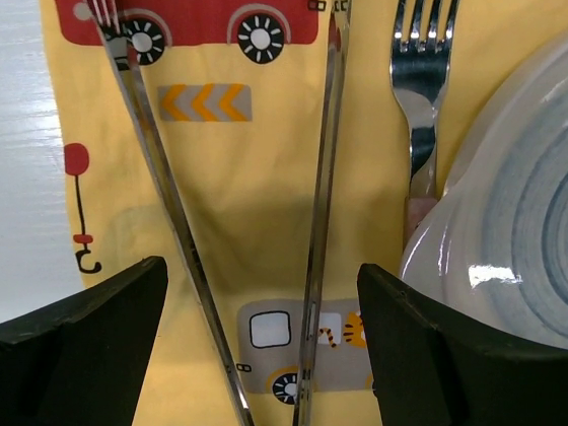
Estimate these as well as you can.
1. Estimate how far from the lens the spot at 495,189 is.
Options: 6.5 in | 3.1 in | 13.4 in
6.5 in
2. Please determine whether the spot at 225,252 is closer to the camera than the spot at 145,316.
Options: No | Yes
No
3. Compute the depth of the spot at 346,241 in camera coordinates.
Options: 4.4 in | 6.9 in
6.9 in
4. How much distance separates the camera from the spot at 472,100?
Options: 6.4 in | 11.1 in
6.4 in
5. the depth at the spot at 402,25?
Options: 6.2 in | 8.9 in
6.2 in
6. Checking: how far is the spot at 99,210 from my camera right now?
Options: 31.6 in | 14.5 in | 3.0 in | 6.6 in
6.6 in
